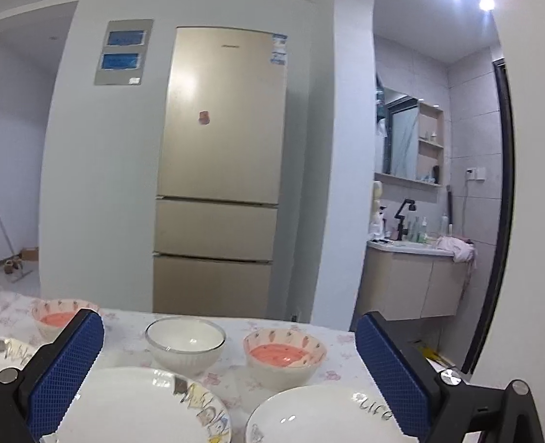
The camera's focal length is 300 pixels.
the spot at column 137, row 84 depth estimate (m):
1.54
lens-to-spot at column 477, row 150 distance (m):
1.69
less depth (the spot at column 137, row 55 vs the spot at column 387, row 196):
spot at column 137, row 55
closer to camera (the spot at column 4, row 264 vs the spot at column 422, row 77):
spot at column 422, row 77
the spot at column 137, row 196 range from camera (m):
1.61
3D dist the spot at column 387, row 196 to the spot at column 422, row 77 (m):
1.02
